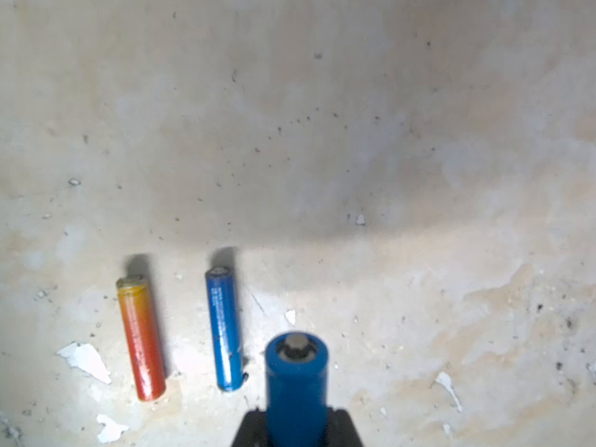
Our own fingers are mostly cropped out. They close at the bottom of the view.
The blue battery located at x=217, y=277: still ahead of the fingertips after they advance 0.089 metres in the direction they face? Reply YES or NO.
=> NO
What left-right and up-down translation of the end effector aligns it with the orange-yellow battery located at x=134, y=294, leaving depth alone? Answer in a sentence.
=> Shift 0.049 metres to the left and 0.008 metres up.
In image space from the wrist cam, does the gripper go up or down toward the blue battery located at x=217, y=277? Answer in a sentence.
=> It has to go up to point at the blue battery located at x=217, y=277.
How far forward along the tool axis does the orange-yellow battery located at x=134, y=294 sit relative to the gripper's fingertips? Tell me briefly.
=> 0.041 metres along the approach axis.
